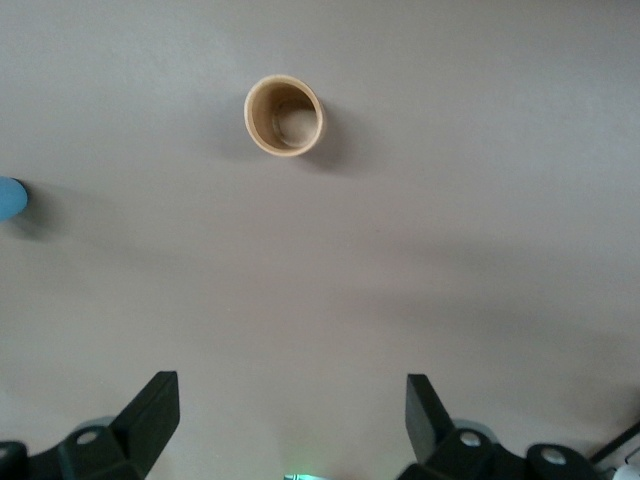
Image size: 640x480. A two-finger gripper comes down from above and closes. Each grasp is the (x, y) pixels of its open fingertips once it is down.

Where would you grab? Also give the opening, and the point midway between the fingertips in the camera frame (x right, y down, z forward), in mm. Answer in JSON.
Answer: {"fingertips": [[271, 159], [273, 74]], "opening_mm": 89, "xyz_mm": [-55, -135, 421]}

